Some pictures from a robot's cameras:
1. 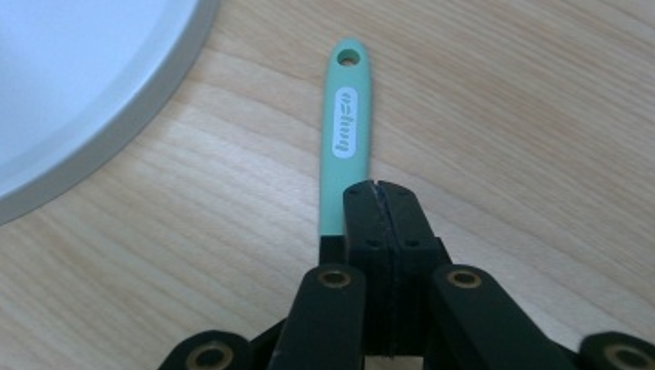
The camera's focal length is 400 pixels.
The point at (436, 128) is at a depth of 12.5 cm.
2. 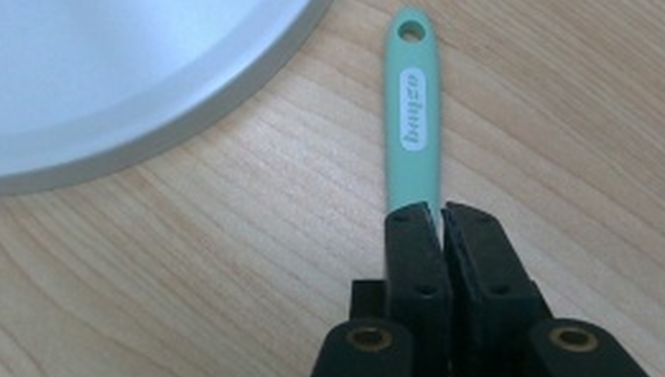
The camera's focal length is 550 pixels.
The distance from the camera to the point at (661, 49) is 15.7 cm.
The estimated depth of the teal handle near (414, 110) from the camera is 14.9 cm.
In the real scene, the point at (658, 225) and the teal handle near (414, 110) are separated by 7.4 cm, point to point.
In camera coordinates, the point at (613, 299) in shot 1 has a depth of 10.3 cm.
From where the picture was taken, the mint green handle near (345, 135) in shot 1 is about 10.2 cm away.
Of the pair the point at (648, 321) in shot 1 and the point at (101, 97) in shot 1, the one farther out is the point at (101, 97) in shot 1.
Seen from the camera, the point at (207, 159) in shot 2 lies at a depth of 15.5 cm.
